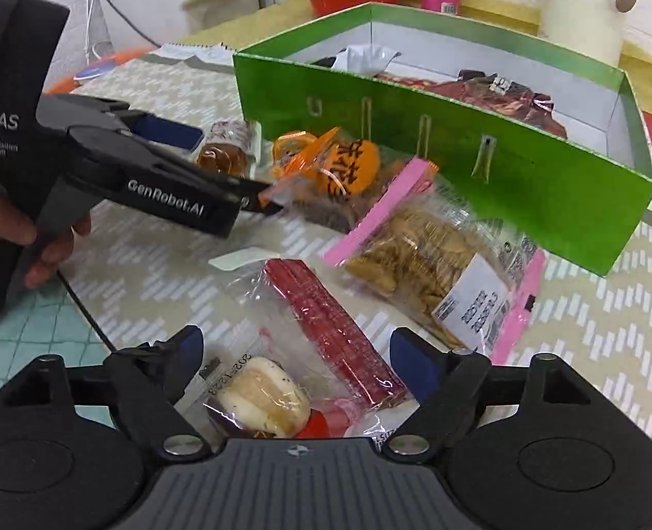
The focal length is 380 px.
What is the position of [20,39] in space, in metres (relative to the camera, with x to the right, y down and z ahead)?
(-0.118, -0.086, 0.094)

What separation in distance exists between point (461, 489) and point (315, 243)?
17.2 cm

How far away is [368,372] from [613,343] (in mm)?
139

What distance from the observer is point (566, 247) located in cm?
18.8

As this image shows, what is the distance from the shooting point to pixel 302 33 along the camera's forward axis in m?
0.289

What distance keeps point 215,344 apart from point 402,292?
0.089 meters

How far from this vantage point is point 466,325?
0.155 metres

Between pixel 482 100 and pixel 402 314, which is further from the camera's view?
pixel 482 100

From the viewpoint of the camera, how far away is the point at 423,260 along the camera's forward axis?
162mm

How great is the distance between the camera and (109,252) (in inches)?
8.32

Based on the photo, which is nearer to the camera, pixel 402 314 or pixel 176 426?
pixel 176 426

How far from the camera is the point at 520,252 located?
0.173 meters

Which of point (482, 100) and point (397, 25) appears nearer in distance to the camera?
point (482, 100)

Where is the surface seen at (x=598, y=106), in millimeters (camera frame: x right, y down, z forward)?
(264, -144, 276)

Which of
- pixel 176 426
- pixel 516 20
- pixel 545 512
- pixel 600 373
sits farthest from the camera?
pixel 516 20

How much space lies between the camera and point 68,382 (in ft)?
0.225

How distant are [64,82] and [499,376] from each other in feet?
3.233

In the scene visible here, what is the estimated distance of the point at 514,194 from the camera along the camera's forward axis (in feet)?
0.618

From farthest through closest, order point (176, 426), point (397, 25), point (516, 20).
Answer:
point (516, 20)
point (397, 25)
point (176, 426)

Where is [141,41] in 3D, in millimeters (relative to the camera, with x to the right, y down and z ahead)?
(-440, -534, 735)

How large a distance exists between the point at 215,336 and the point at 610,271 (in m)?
0.226

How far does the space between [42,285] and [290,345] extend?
17.7 centimetres

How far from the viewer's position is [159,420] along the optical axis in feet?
0.203
